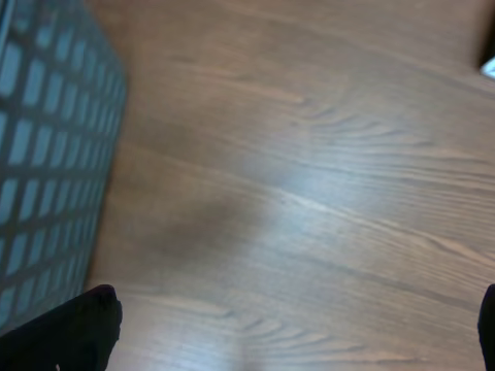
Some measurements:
To aim straight at the grey slatted basket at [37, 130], how far up or down in the gripper's own frame should the gripper travel? Give it in meters.
=> up 0.011
What's the along-axis gap between the gripper tips and the grey slatted basket? Give it in meters.
=> 0.134
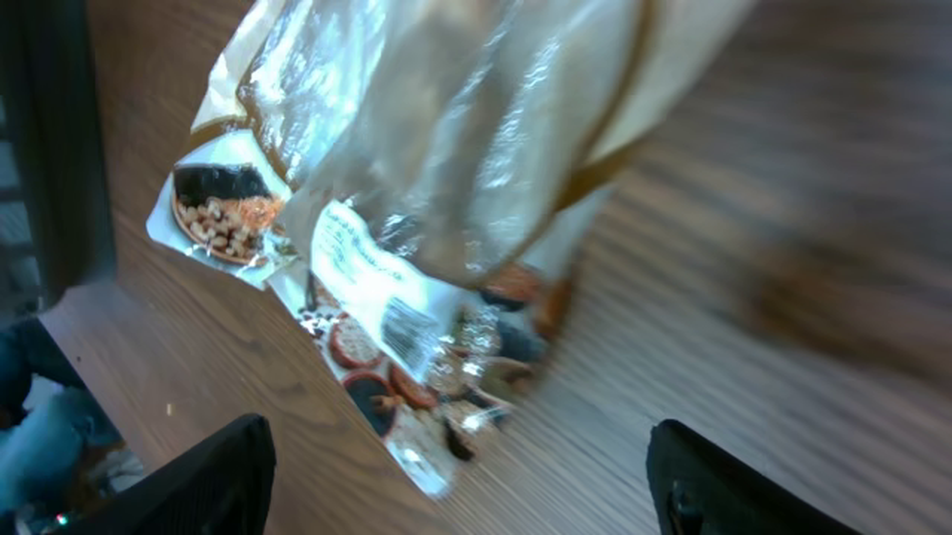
To aim straight at the snack bag at [444, 118], how far up or down in the gripper's own frame should the gripper travel? Give it in meters.
=> up 0.055
What's the along-axis gap between the gripper tips and the snack bag at [444, 118]? Give it in meters.
=> 0.050
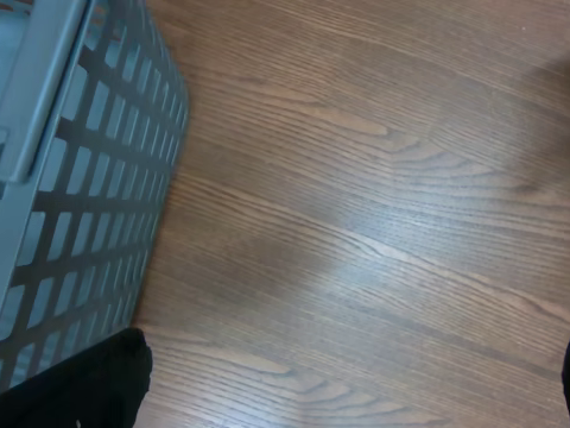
What's the along-axis gap between the gripper tips and the grey slatted basket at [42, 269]? Give it in meters.
=> 0.091
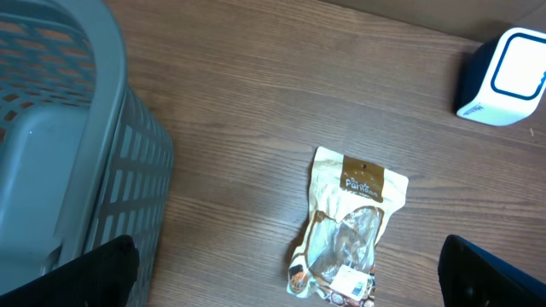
What's the along-axis gap between the gripper tips and the grey slatted basket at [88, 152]? Give it in meters.
=> 0.068
